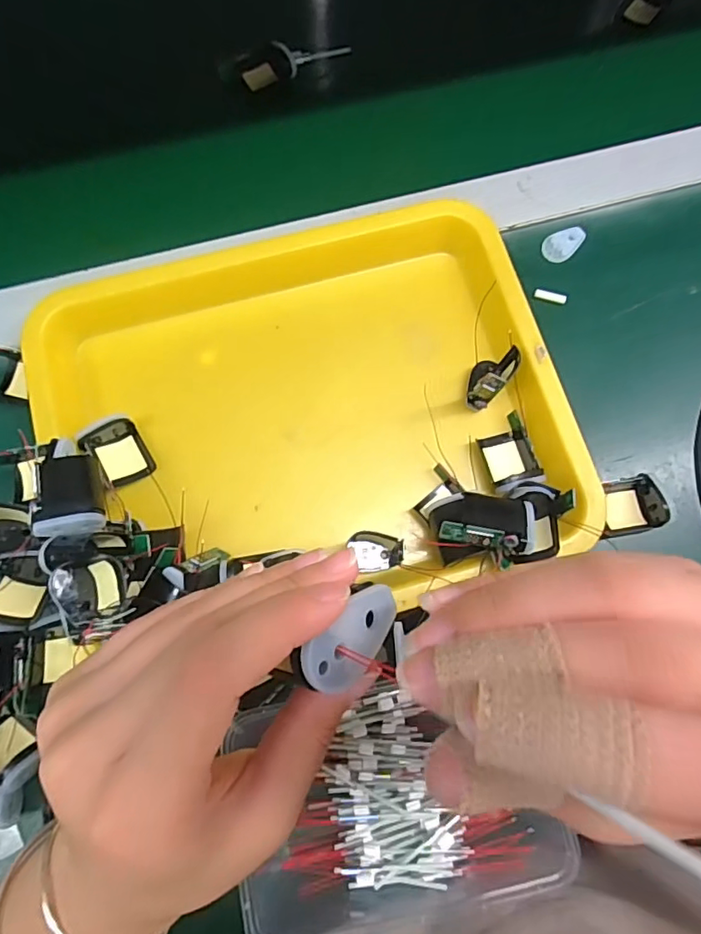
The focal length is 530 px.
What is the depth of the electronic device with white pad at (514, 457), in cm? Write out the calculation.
Endpoints: (511, 412), (541, 483)
True span ≈ 5.2 cm
Apparent span = √((541 - 511)² + (483 - 412)²) = 77 px
Depth = focal length × true span / apparent span = 530 × 5.2 / 77 = 35.8 cm
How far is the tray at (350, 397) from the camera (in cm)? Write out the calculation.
Endpoints: (25, 382), (562, 386)
True span ≈ 35.9 cm
Apparent span = √((562 - 25)² + (386 - 382)²) = 537 px
Depth = focal length × true span / apparent span = 530 × 35.9 / 537 = 35.4 cm
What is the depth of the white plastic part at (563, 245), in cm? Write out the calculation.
Endpoints: (542, 256), (586, 234)
True span ≈ 3.8 cm
Apparent span = √((586 - 542)² + (256 - 234)²) = 49 px
Depth = focal length × true span / apparent span = 530 × 3.8 / 49 = 41.1 cm
